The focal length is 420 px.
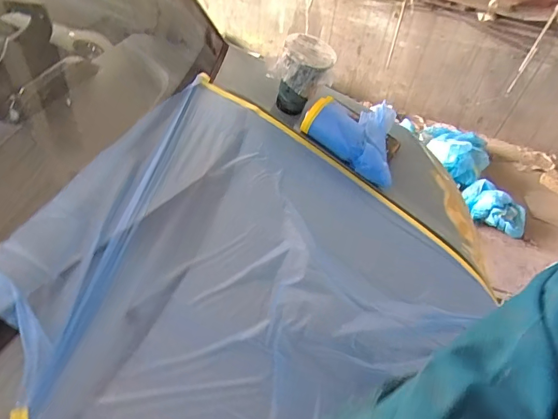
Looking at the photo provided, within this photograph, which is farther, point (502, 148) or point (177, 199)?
point (502, 148)

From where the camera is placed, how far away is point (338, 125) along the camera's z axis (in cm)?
69.7

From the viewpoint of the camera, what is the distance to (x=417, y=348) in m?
0.534

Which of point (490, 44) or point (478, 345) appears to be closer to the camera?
point (478, 345)

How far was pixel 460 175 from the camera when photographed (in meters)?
1.774

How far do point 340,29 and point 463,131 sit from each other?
792 millimetres

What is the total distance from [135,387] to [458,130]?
196.7 centimetres

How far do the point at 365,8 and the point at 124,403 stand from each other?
5.964ft

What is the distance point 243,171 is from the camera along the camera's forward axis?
25.07 inches

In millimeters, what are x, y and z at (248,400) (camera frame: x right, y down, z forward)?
(-32, 205, 446)

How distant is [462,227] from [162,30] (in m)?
0.906

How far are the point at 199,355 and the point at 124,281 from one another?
0.123 meters

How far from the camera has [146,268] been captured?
501mm

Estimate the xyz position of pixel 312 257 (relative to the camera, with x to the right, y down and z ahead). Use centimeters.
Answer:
(4.4, 6.4, 55.5)

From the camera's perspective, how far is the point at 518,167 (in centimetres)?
194.5

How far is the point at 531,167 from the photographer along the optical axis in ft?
6.397

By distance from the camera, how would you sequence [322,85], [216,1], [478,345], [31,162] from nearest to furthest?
[478,345], [322,85], [31,162], [216,1]

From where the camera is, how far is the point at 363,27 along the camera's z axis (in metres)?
1.927

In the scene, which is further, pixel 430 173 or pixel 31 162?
pixel 31 162

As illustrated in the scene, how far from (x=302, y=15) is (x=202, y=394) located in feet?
6.780

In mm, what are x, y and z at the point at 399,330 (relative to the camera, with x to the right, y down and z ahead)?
(154, 155, 532)

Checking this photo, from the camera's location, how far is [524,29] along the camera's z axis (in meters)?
1.606

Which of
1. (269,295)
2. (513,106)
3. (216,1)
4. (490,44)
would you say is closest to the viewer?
(269,295)
